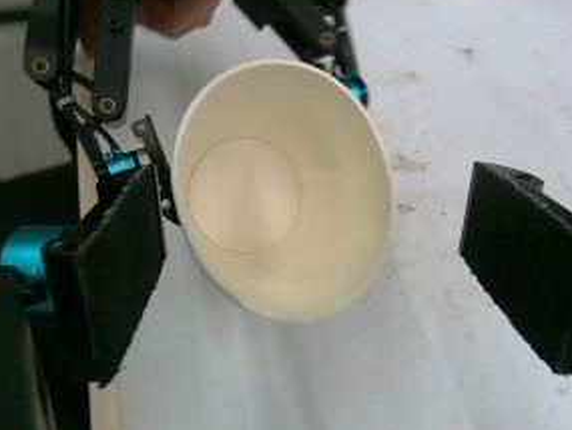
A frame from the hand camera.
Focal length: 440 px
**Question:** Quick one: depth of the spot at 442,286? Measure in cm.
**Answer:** Roughly 22.0 cm.

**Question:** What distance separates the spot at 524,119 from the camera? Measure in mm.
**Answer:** 278 mm, roughly.

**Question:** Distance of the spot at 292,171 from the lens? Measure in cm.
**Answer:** Around 16.2 cm.

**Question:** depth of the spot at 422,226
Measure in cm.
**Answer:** Approximately 23.8 cm.

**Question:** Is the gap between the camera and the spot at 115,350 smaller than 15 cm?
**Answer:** Yes.

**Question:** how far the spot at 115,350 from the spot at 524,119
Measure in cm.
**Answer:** Estimated: 28.3 cm.

